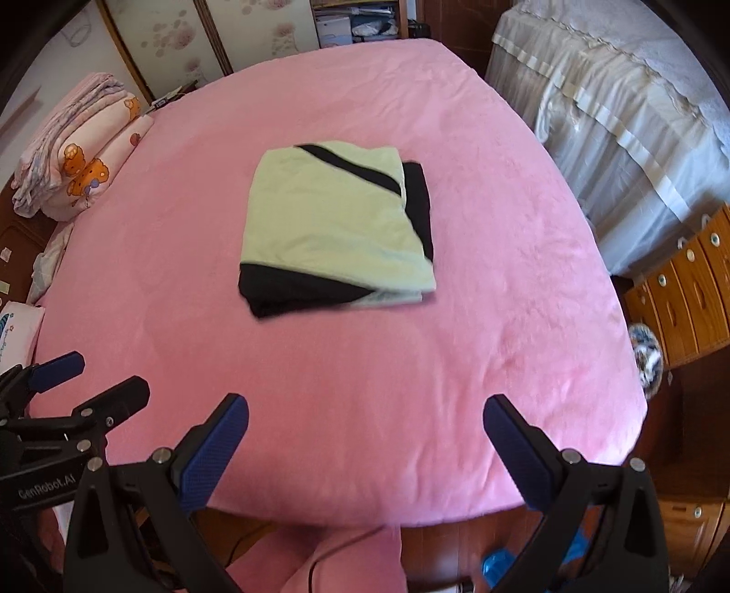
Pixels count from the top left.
- pixel (299, 217) observed depth (centimeters): 39.2
- camera-to-pixel (387, 190) distance (centimeters): 40.8
- farther from viewpoint pixel (494, 288) vs pixel (141, 195): pixel (141, 195)
- pixel (366, 396) depth estimate (centimeters): 33.5
- sensor-to-pixel (522, 278) distance (centimeters): 36.8
- Euclidean pixel (141, 195)–pixel (366, 396) (centimeters): 88.8
- depth of pixel (597, 307) (centimeters): 33.5
